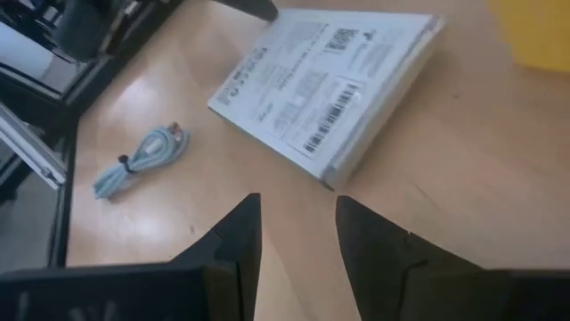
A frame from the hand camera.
Give me the in-plane correction for aiming the gripper at the yellow bin at [535, 19].
a: 63mm to the right / 65mm down
b: 63mm to the left / 65mm up
c: 63mm to the left / 65mm down
d: 63mm to the right / 65mm up
d
